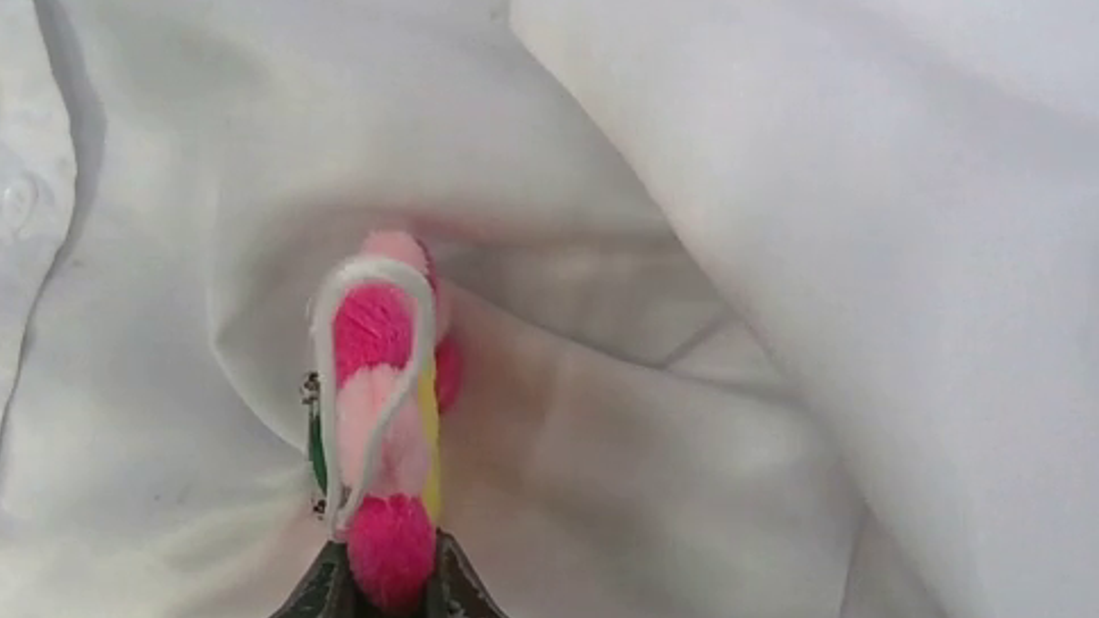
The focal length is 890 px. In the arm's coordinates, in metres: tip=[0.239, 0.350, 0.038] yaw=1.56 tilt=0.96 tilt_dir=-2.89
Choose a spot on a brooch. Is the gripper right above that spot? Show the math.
Brooch: pixel (384, 391)
Where the gripper would land: (428, 545)
Gap right in the picture ≈ 0.008 m (measured parallel to the ground, though from here the point appears left of the landing spot)
Gap up in the picture ≈ 0.025 m
Picture right, in the arm's axes = (cos(yaw), sin(yaw)) = (cos(1.56), sin(1.56)) = (0.011, 1.000)
Picture up, in the arm's axes = (-sin(yaw), cos(yaw)) = (-1.000, 0.011)
Move = gap right × picture right + gap up × picture up = 0.008 × (0.011, 1.000) + 0.025 × (-1.000, 0.011) = (-0.025, 0.008) m
Target = tip + move = (0.239, 0.350) + (-0.025, 0.008) = (0.214, 0.358) m
Length of the move = √((-0.025)² + 0.008²) = 0.026 m
Lined up (within 0.02 m)? 0.026 ≥ 0.02, so no
